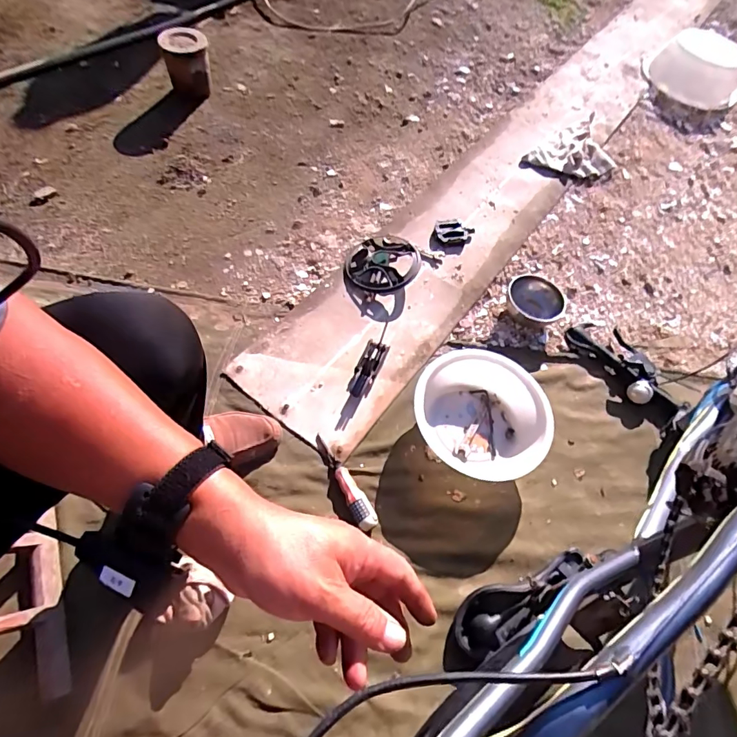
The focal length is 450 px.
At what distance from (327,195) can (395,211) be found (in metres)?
0.192

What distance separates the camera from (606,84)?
4.607 feet

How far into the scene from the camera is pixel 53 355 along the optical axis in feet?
0.950

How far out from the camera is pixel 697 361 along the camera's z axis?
1019mm

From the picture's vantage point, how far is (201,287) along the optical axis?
3.343 ft

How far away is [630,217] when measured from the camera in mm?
1194

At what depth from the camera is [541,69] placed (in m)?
1.439

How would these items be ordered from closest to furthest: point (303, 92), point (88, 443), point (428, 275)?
point (88, 443), point (428, 275), point (303, 92)

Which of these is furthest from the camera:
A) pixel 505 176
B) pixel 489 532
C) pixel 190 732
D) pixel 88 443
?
pixel 505 176

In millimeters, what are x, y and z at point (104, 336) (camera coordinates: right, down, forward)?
(-223, -27, 381)

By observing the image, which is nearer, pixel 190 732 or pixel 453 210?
pixel 190 732

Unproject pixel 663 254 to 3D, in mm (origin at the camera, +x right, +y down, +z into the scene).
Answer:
(750, -289, 1143)

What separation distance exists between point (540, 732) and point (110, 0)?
250.8 centimetres

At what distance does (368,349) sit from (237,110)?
1022 millimetres

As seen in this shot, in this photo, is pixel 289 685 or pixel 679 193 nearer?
pixel 289 685

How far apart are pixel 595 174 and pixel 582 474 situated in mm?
862

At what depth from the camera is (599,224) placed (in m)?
1.167

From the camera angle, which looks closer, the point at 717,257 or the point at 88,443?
the point at 88,443

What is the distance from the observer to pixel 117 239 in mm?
1076

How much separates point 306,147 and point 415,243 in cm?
49.0

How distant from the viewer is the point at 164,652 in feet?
2.134

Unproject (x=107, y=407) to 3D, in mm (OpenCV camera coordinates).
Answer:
(-169, 25, 292)

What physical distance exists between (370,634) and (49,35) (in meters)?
2.148
